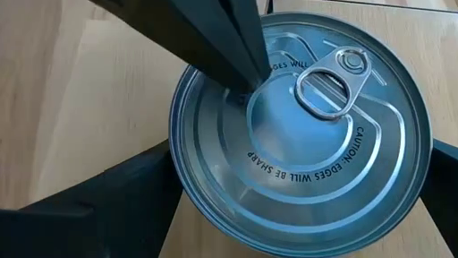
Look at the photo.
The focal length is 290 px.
**How far apart are the jaw tips and the lid at pixel (291, 134)? Round it.**
Estimated at 2 centimetres.

